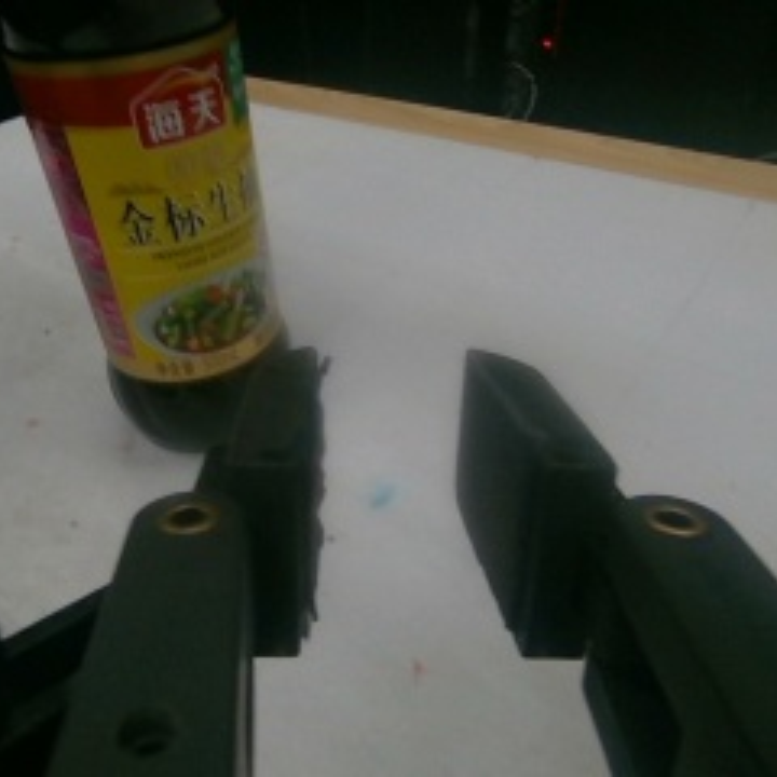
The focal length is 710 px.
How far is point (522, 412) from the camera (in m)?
0.084
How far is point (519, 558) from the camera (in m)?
0.081
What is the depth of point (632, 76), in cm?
173.1
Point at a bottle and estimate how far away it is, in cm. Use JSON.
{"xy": [124, 66], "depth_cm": 16.6}
